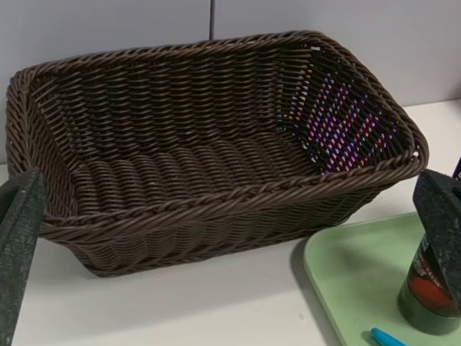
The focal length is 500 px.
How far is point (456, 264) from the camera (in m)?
0.103
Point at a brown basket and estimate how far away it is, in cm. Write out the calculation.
Position in the image: (212, 147)
Opposite edges: (197, 43), (234, 251)
Apparent span = √((234 − 197)² + (251 − 43)²) = 211 px
True span ≈ 18.8 cm
Depth = focal length × true span / apparent span = 500 × 18.8 / 211 = 44.5 cm
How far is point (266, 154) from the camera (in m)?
0.486
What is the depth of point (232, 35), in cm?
45.5
